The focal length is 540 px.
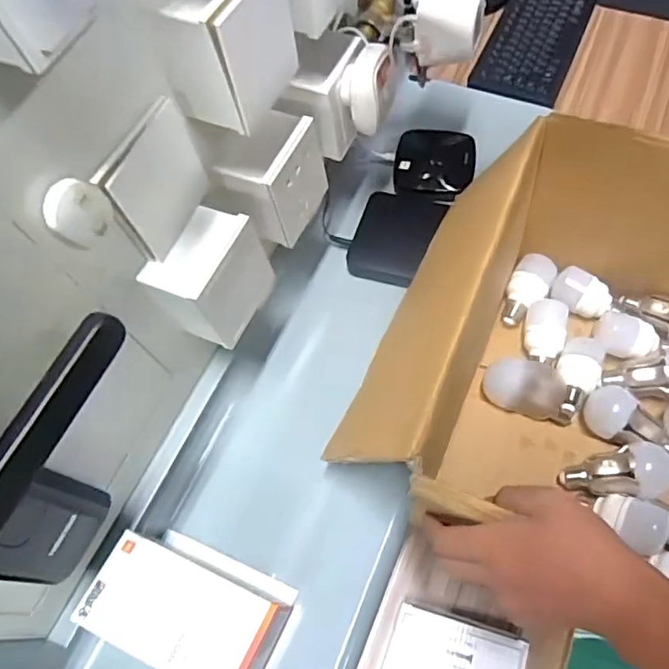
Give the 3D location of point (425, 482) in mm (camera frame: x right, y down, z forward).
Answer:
(64, 103, 362)

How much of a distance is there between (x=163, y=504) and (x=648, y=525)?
48.7 centimetres

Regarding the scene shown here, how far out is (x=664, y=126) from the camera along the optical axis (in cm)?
106.1

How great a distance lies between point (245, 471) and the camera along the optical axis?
62.3 cm

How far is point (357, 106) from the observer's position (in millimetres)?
548

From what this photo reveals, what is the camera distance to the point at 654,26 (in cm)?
97.1

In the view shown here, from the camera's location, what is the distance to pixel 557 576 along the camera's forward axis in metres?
0.304

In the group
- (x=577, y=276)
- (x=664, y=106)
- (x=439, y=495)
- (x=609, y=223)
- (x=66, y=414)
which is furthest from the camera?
(x=664, y=106)

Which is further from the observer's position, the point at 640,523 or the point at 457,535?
the point at 640,523

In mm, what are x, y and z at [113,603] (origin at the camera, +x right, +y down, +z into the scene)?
(-183, 230, 474)

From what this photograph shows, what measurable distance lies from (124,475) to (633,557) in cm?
45.5

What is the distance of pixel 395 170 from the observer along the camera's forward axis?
722 millimetres

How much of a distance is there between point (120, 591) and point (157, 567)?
0.035 metres

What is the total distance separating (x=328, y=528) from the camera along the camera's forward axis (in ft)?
2.091

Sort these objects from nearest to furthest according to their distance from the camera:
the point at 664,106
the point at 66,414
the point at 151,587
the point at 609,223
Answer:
the point at 66,414 < the point at 151,587 < the point at 609,223 < the point at 664,106

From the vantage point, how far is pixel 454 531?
13.98 inches

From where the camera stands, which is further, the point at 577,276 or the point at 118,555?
the point at 577,276

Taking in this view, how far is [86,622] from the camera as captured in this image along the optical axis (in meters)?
0.470

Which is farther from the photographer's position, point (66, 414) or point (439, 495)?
point (439, 495)

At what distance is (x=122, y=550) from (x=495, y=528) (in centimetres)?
33.4

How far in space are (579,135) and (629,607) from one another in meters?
0.423

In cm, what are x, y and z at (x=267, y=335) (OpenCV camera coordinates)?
(-7.4, 0.4, 65.2)

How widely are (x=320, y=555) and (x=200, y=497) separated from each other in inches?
6.07
